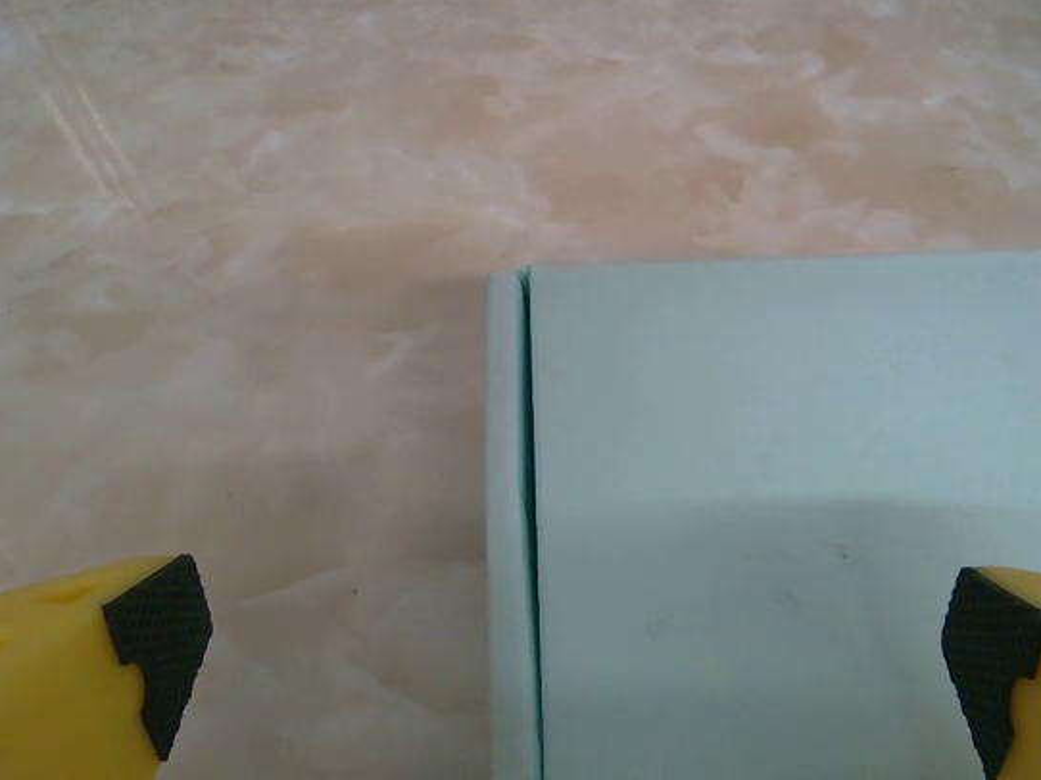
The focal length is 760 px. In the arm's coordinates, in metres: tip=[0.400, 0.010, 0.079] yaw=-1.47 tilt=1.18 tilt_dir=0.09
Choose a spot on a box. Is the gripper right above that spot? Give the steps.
Box: at (755, 462)
Spot straight below the gripper: (570, 661)
Gap right in the picture ≈ 0.033 m
Gap up in the picture ≈ 0.034 m
Picture right, in the arm's axes = (cos(yaw), sin(yaw)) = (cos(-1.47), sin(-1.47)) = (0.101, -0.995)
Picture up, in the arm's axes = (-sin(yaw), cos(yaw)) = (0.995, 0.101)
Move = gap right · picture right + gap up · picture up = 0.033 · (0.101, -0.995) + 0.034 · (0.995, 0.101) = (0.037, -0.029) m
Goal = tip + move = (0.400, 0.010) + (0.037, -0.029) = (0.437, -0.019) m
Distance to move = √(0.037² + (-0.029)²) = 0.047 m
Lined up (within 0.02 m)? 0.047 ≥ 0.02, so no
